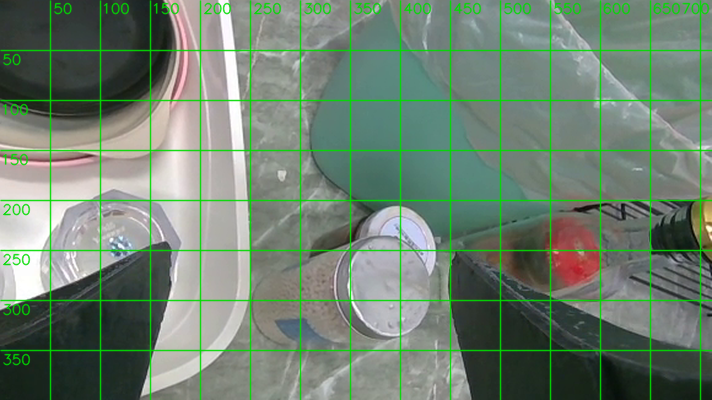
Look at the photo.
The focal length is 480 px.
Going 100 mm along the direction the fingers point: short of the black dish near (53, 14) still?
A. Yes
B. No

A. Yes

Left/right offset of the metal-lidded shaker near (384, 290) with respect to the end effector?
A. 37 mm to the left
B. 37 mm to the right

B. 37 mm to the right

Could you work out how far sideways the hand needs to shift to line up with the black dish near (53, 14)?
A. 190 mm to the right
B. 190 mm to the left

B. 190 mm to the left

